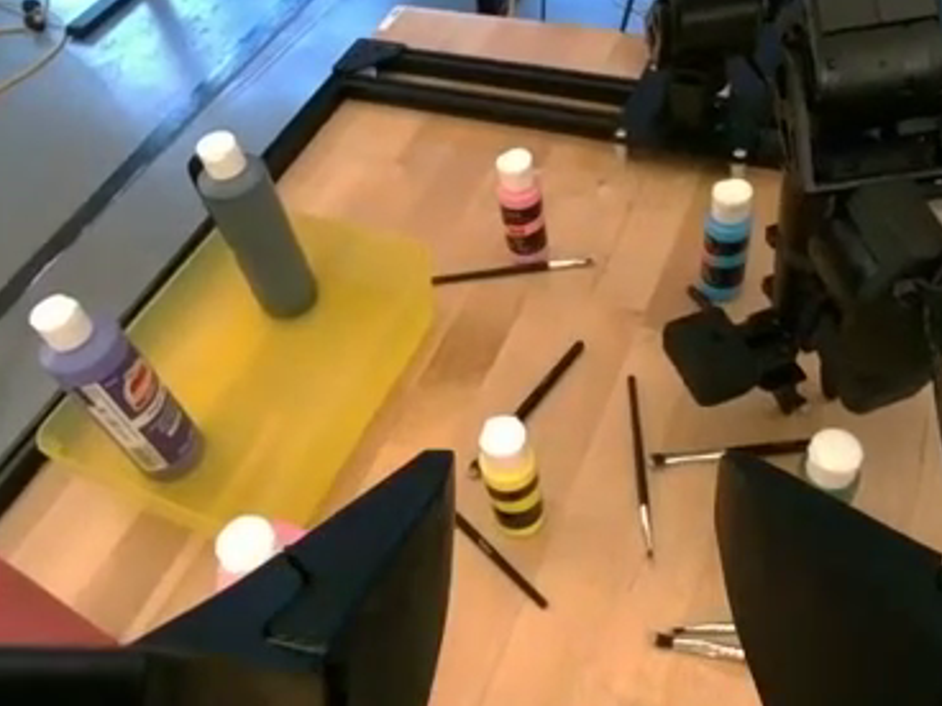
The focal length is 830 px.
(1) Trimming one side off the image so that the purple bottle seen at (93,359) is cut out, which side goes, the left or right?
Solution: left
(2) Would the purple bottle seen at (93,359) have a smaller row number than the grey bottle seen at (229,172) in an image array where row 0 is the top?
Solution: no
